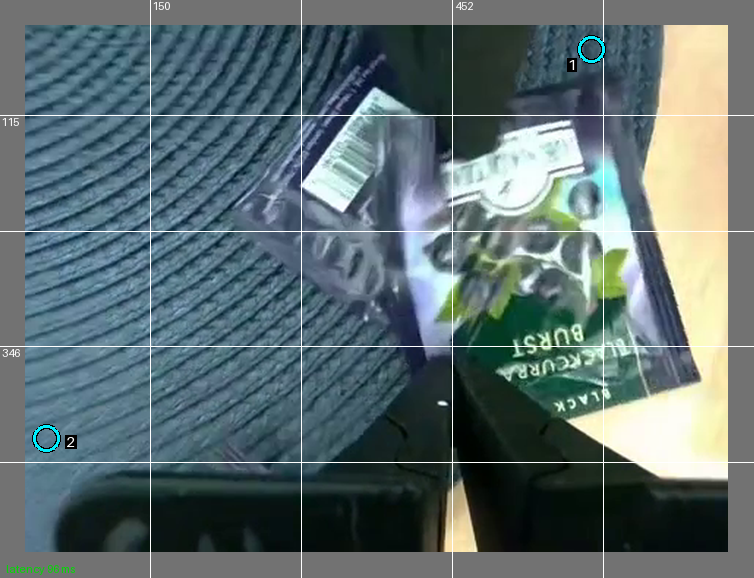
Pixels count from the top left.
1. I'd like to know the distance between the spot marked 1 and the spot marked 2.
15.9 centimeters
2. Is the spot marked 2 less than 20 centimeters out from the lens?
yes
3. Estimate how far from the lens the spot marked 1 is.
11.9 centimeters
